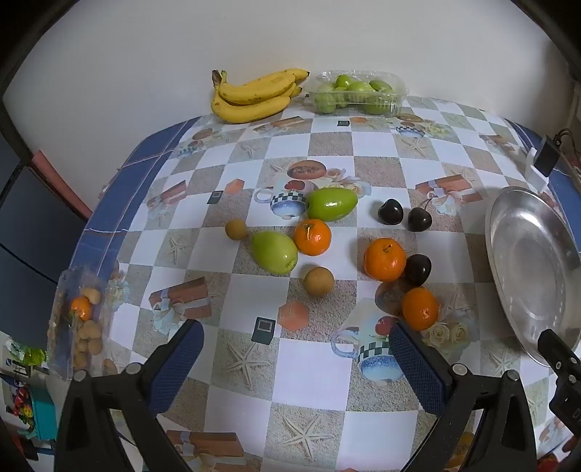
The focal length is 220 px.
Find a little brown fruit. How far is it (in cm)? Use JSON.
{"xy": [319, 280], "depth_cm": 19.4}
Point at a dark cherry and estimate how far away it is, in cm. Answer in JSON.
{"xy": [418, 269], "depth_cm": 17.6}
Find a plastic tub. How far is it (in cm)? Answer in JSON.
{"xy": [358, 93], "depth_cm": 29.9}
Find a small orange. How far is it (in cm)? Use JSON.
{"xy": [420, 308], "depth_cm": 15.5}
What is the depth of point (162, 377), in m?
0.06
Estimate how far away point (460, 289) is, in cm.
17.8
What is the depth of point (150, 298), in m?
0.24
